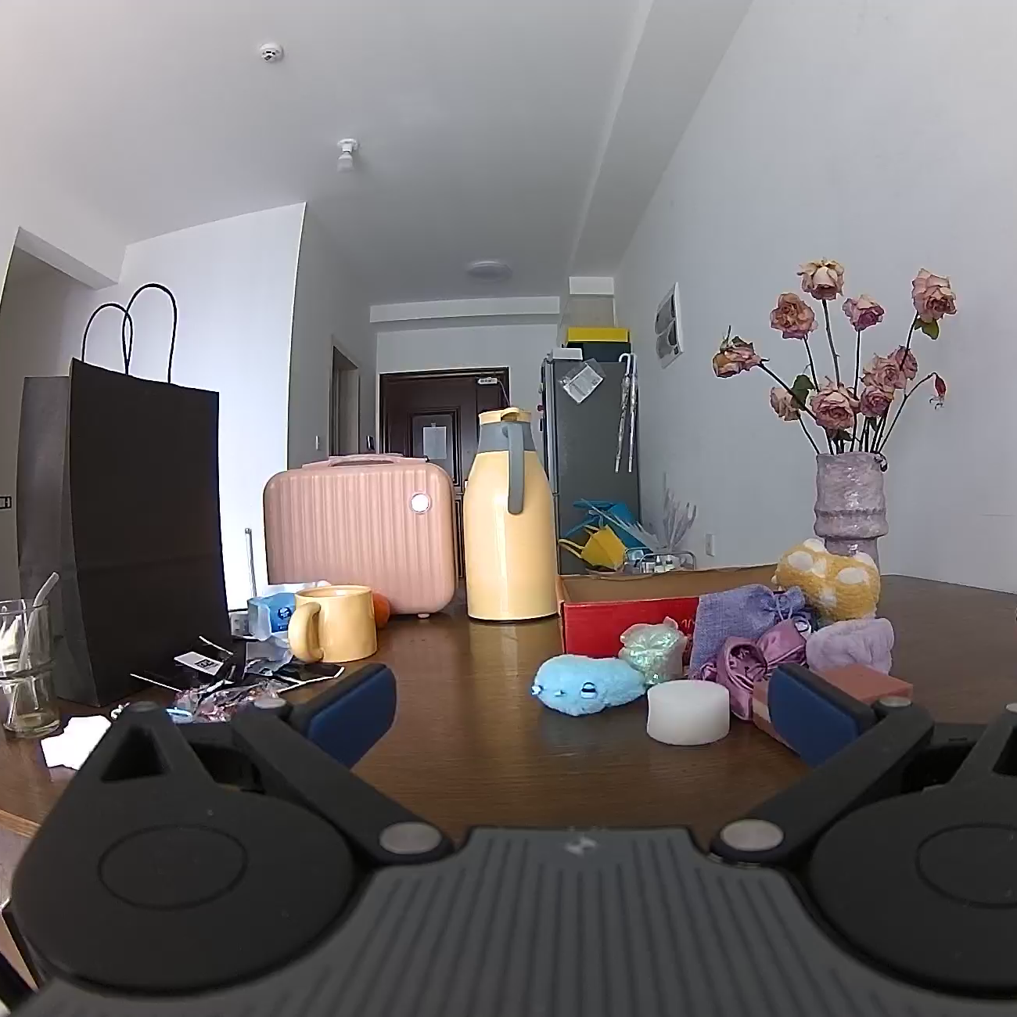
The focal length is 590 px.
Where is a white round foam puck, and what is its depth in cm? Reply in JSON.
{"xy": [689, 711], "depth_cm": 38.1}
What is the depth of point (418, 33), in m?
1.59
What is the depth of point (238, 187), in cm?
242.2
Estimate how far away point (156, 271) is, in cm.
263.2
